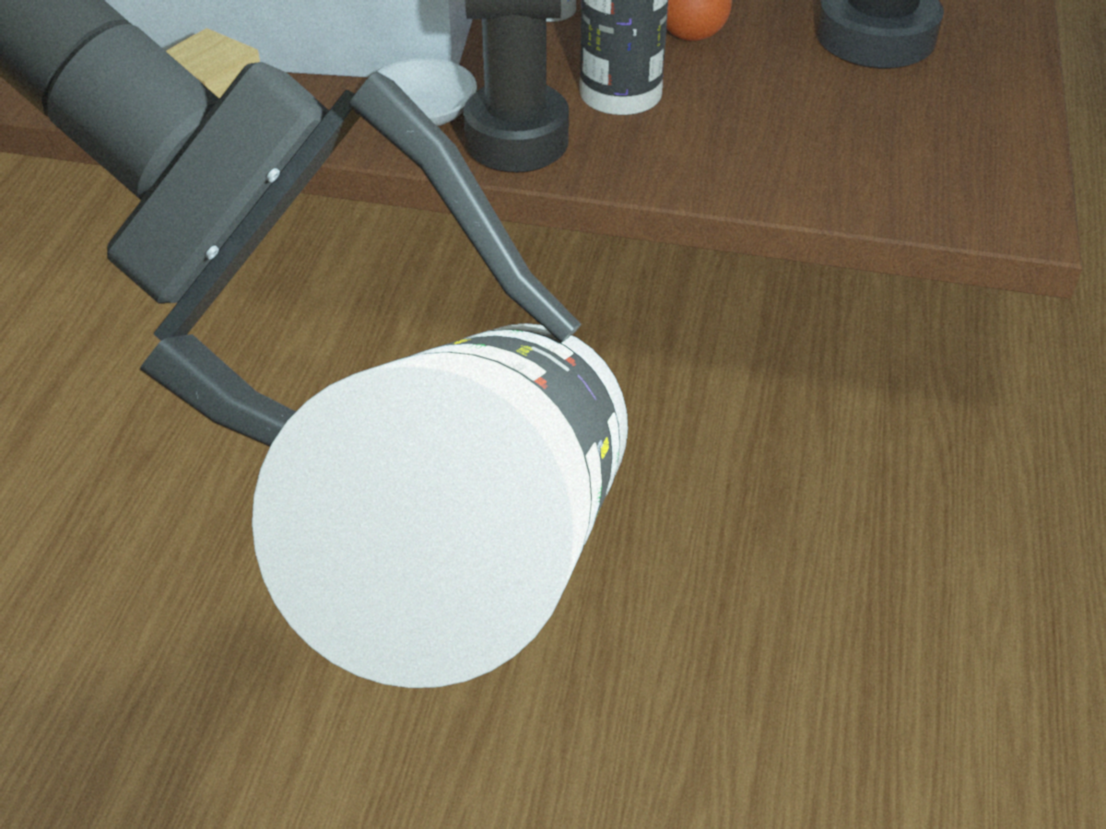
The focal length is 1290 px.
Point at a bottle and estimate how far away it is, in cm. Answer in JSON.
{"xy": [439, 503], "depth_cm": 29.7}
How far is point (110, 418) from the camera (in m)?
1.913
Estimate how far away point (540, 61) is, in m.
0.883
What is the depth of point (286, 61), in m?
1.011
